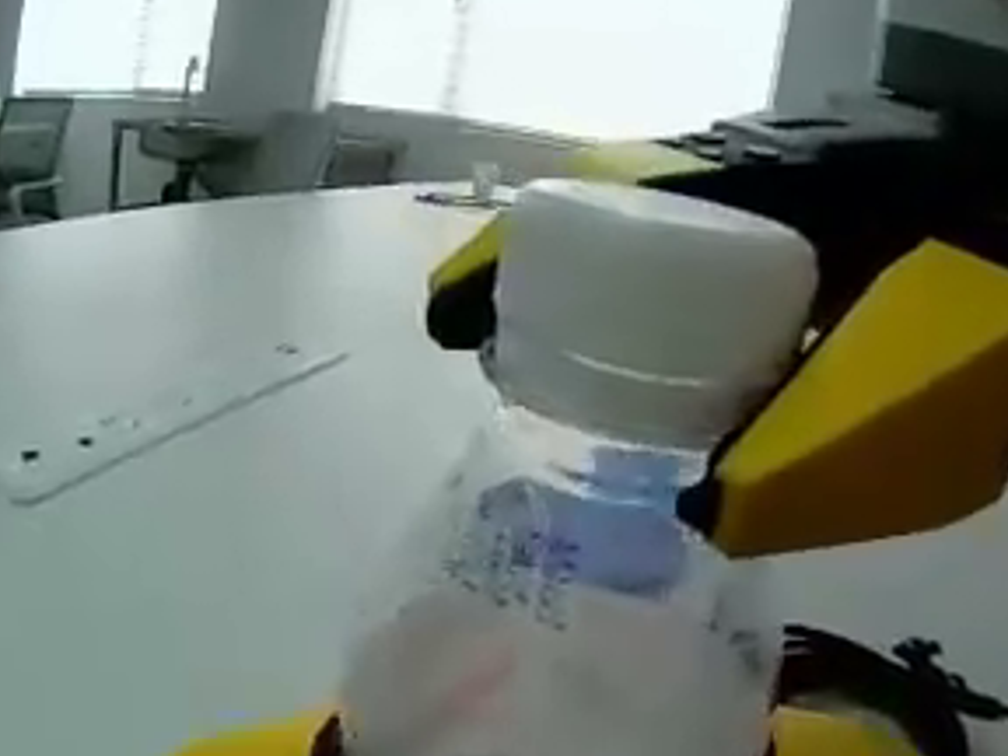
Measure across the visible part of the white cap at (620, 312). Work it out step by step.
Actual size ~ 3.0 cm
Endpoints: (493, 290), (800, 345)
Apparent size = sqrt((800 - 493)**2 + (345 - 290)**2) = 312 px
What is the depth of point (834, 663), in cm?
26.6
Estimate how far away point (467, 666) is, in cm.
7.3
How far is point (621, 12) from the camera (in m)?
2.37
